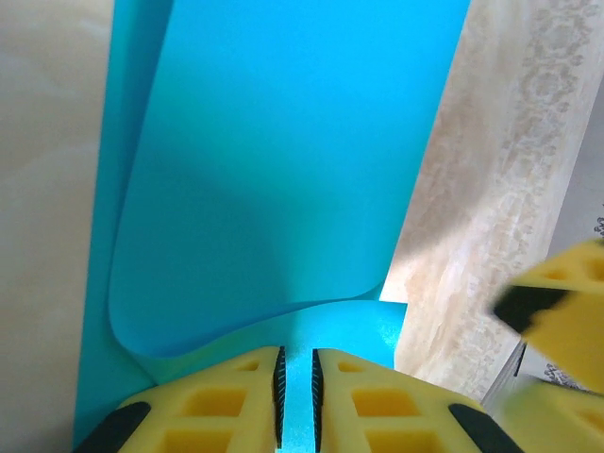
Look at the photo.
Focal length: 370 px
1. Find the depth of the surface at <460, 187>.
I'd say 16.5 cm.
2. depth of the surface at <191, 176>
Roughly 6.5 cm.
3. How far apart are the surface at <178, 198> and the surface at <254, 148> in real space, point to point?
Around 1.9 cm, point to point.
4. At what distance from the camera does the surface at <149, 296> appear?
That's 6.6 cm.
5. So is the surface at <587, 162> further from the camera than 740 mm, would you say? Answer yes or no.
no
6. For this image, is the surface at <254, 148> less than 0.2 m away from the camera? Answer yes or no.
yes
